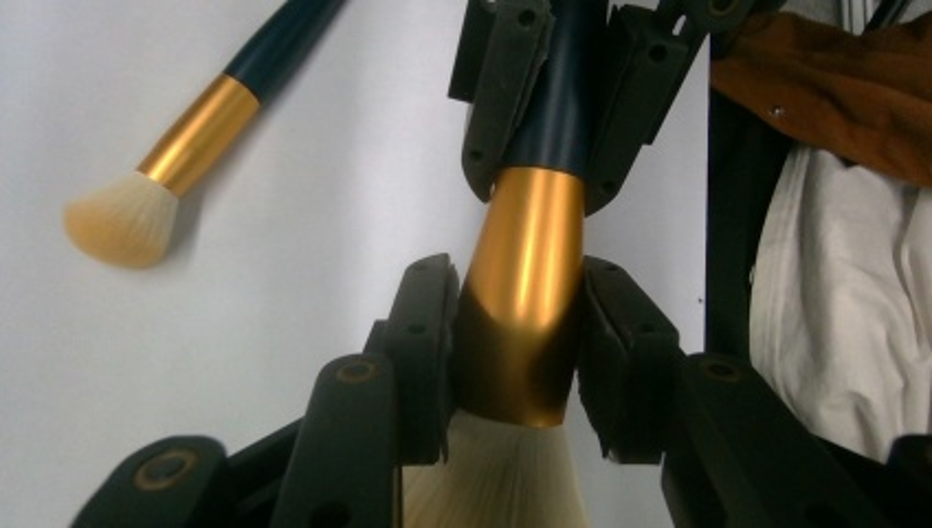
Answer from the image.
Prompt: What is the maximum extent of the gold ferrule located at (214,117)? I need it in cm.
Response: About 4.5 centimeters

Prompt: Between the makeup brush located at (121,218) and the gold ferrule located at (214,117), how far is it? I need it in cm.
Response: About 4.6 centimeters

